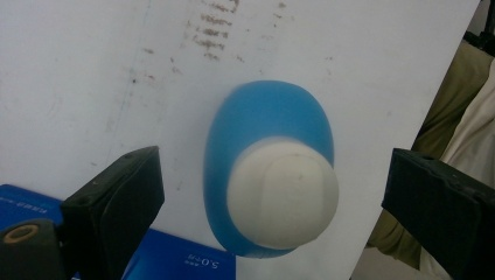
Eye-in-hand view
Q1. Ignore everything else; how wide is the white cap? Roughly is fine.
A1. 3cm

